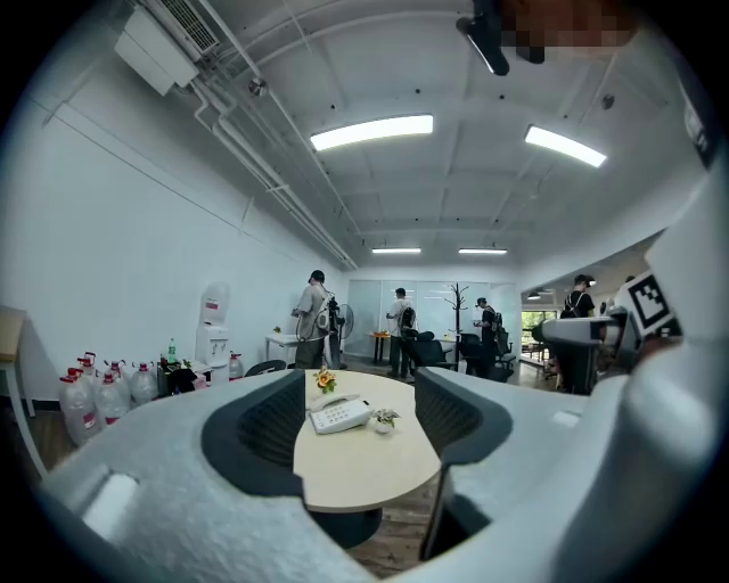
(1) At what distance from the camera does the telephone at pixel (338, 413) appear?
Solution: 1.7 feet
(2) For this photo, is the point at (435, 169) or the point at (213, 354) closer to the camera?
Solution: the point at (213, 354)
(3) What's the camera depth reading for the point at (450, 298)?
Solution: 15.6 feet
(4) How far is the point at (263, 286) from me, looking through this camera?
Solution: 8.3 feet
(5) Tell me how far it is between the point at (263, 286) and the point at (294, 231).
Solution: 4.3 feet
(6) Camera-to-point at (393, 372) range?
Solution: 10.9 feet
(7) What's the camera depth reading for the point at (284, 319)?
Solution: 9.8 feet
